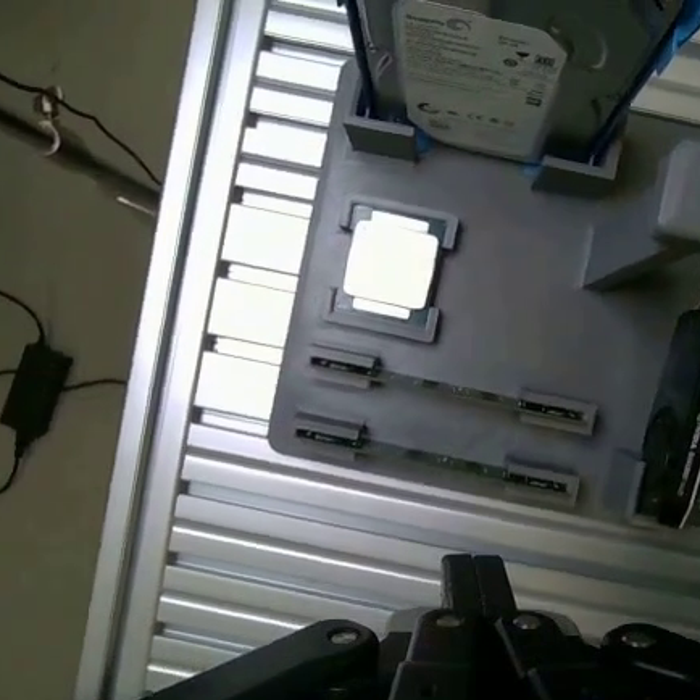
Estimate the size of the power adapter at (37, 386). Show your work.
Real span ~ 21.0 cm
Endpoints: (16, 448), (51, 348)
Span in the image = sqrt((51 - 16)**2 + (448 - 348)**2) = 106 px
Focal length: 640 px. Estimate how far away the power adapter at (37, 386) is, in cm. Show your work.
Depth = focal length * real span / span in the image = 640 * 21.0 / 106 = 126.8 cm
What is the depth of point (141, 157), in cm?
118.4
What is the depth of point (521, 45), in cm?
21.2
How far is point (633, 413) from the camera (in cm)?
32.6
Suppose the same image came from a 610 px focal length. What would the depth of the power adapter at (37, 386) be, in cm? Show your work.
Depth = focal length * real span / span in the image = 610 * 21.0 / 106 = 120.8 cm
